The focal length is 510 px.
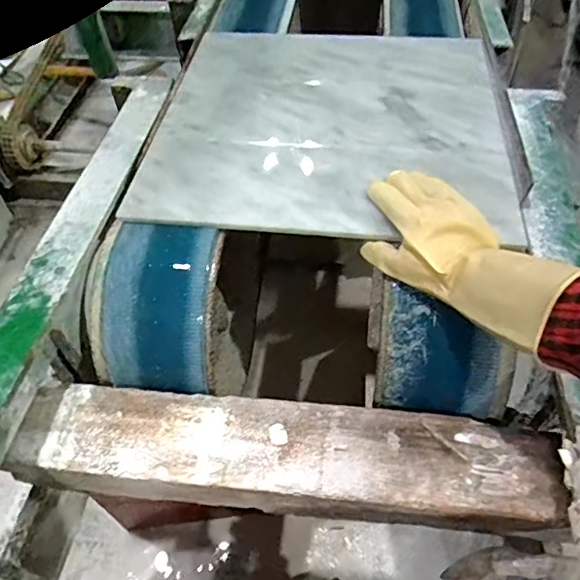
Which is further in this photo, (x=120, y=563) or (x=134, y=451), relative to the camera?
(x=120, y=563)

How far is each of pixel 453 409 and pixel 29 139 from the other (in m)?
1.330

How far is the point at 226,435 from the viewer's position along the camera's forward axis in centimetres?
52.4

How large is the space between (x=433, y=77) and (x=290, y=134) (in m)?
0.236

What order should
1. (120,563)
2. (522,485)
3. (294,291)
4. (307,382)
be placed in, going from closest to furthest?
(522,485), (120,563), (307,382), (294,291)

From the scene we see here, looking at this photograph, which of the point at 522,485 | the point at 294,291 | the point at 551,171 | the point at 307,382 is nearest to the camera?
the point at 522,485

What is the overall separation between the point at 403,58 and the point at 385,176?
27.8 cm

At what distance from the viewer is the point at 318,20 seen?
42.41 inches

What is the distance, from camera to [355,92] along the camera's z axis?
0.707m

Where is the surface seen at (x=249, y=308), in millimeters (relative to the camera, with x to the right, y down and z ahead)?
(-64, 30, 798)

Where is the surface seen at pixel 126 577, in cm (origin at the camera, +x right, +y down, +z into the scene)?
(-32.6, 57.5, 100.9)

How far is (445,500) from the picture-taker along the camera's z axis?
18.82 inches

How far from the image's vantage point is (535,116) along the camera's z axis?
706mm

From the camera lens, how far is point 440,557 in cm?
101.6

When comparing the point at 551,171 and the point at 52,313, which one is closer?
the point at 52,313

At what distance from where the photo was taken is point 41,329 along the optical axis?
1.745 ft

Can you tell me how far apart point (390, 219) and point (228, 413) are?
26.7cm

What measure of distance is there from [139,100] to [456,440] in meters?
0.657

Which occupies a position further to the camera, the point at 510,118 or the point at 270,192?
the point at 510,118

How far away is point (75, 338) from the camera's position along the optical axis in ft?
1.946

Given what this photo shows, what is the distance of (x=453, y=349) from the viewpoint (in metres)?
0.513

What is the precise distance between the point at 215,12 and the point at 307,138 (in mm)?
395

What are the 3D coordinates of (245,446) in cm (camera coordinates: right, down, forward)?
(-4.5, 16.0, 51.5)
